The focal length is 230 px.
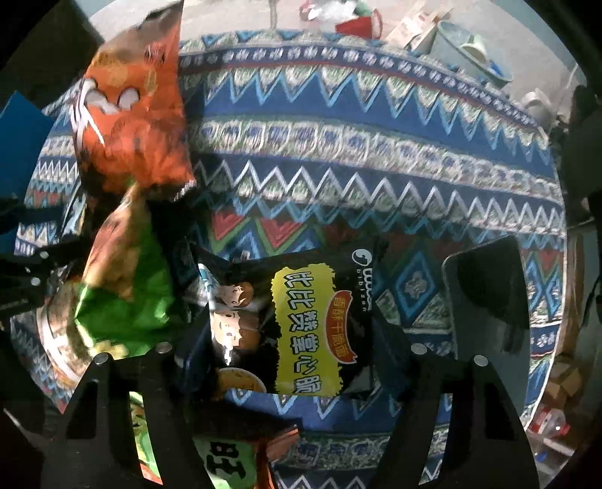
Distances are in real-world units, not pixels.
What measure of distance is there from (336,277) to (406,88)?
0.151 metres

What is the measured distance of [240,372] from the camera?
0.081m

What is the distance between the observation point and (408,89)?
5.12 inches

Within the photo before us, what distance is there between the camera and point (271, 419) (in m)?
0.114

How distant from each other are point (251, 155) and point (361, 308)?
0.381 feet

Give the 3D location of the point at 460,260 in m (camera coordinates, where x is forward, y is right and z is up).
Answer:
(0.117, 0.106, -0.011)

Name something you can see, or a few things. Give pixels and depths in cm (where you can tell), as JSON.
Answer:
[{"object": "black phone-like slab", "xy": [489, 297]}, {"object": "blue patterned tablecloth", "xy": [376, 169], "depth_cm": 13.8}, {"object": "yellow label", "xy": [305, 331], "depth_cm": 8.8}]

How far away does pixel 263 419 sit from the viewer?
0.375ft

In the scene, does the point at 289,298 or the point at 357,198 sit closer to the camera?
the point at 289,298

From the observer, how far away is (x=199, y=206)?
145mm

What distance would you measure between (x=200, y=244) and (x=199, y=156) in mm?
64

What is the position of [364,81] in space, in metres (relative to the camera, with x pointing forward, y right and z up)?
(0.134, 0.053, 0.119)

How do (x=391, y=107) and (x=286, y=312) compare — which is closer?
(x=286, y=312)

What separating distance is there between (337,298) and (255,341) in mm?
38

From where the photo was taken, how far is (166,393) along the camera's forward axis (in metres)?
0.051

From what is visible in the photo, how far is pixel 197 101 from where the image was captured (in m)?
0.151

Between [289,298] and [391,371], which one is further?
[289,298]

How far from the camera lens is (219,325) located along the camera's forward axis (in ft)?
0.287
